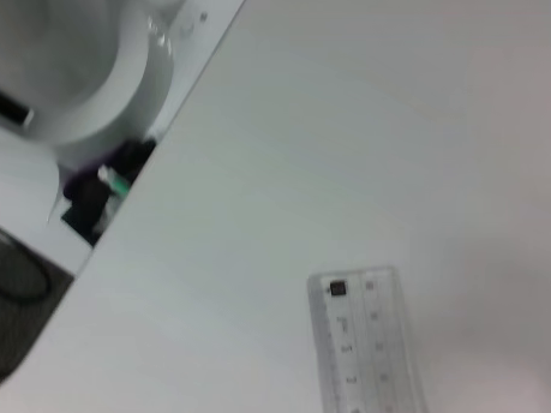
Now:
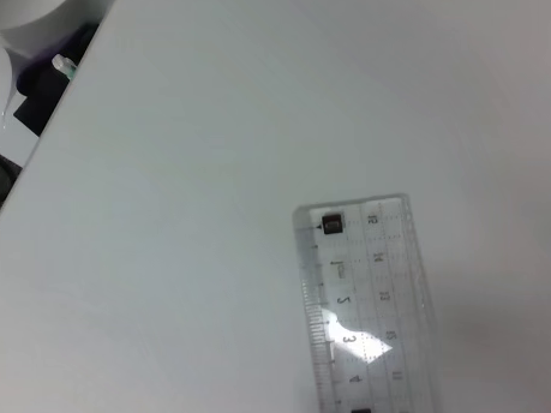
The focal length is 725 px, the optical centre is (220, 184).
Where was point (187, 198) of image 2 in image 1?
[228, 268]
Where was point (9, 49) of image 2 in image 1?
[58, 162]
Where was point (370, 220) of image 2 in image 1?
[367, 286]
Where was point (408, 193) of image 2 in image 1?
[394, 267]
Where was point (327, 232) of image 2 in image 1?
[333, 295]
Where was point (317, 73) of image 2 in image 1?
[326, 177]
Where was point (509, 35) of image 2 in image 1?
[465, 153]
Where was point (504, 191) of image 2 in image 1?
[465, 267]
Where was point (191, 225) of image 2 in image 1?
[230, 288]
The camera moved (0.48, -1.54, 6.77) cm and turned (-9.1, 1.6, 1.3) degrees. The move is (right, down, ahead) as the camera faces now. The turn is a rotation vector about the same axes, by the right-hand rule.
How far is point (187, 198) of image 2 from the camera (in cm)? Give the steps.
Same point in image 1: (228, 268)
Lens distortion: small
Without the rotation = (228, 268) rotated by (9.1, -1.6, -1.3) degrees = (208, 152)
Shift in y = 152 - 198 = -46 px
Pixels from centre = 152 - 184 = -32 px
Depth = (focal length * move down - pixels from centre * move ahead) / shift = (725 * (-1.54) - (-32) * 6.77) / (-46) = (-1116.5 - (-216.64)) / (-46) = -899.86 / (-46) = 19.6 cm
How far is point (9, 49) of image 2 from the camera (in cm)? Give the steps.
Same point in image 1: (58, 162)
Lens distortion: small
Without the rotation = (58, 162) rotated by (9.1, -1.6, -1.3) degrees = (32, 49)
Shift in x = 32 - 9 = 23 px
Pixels from centre = 32 - 220 = -188 px
Depth = (focal length * move right - pixels from centre * move ahead) / shift = (725 * 0.48 - (-188) * 6.77) / 23 = (348 - (-1272.76)) / 23 = 1620.76 / 23 = 70.5 cm
